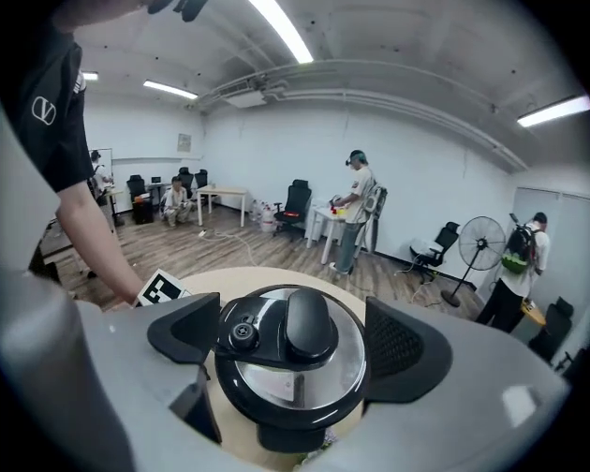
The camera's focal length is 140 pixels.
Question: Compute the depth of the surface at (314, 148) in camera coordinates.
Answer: 2660 millimetres.

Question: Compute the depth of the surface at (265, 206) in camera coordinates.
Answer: 3059 millimetres.

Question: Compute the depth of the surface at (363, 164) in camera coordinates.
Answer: 1518 millimetres.

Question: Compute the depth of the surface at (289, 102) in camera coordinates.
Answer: 2493 millimetres.

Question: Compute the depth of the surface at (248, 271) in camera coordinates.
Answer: 658 millimetres.

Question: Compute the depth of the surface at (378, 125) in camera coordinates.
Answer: 2036 millimetres.

